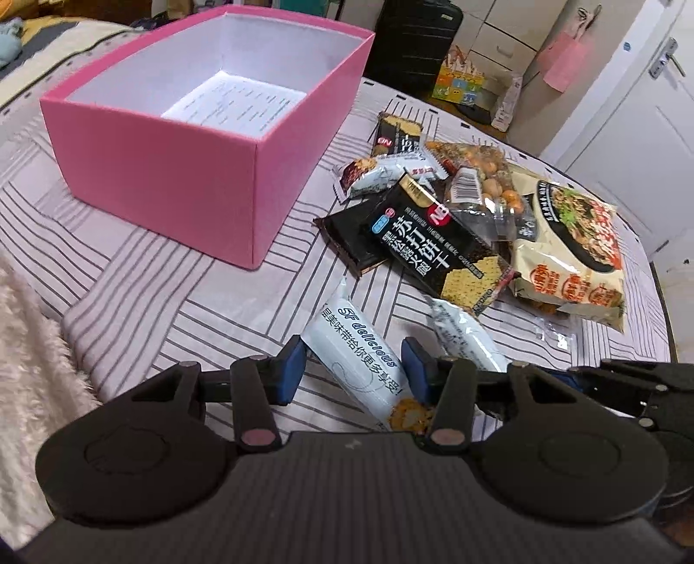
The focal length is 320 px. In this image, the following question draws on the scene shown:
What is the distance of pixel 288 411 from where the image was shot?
6.93 inches

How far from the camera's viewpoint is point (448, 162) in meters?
0.300

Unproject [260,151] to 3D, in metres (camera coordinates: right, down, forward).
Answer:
(-0.042, -0.054, 0.140)

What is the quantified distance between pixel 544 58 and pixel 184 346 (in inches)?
68.47

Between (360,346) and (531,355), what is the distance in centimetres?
18.4

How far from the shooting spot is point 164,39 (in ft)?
0.759

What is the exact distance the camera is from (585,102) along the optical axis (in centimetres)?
87.9

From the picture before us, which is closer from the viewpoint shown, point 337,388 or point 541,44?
point 337,388

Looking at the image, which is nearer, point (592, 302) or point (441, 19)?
point (592, 302)

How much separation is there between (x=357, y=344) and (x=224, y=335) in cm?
9.6

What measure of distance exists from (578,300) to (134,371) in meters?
0.340

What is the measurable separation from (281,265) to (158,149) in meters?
0.120

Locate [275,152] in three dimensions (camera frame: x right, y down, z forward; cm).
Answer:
(-3.9, -6.1, 15.8)

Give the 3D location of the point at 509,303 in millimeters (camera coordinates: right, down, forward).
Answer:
(142, 31, 264)

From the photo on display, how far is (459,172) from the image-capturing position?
0.923 feet

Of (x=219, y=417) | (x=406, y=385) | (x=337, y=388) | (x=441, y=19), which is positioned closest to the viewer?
(x=406, y=385)

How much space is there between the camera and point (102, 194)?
0.196 m

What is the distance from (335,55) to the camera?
0.334m

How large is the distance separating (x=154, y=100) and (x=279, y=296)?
269 millimetres

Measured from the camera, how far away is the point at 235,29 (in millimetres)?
318

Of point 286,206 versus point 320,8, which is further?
point 320,8

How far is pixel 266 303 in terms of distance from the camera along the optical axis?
21.2cm

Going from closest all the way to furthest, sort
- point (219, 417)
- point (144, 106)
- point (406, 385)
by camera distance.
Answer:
point (406, 385)
point (219, 417)
point (144, 106)
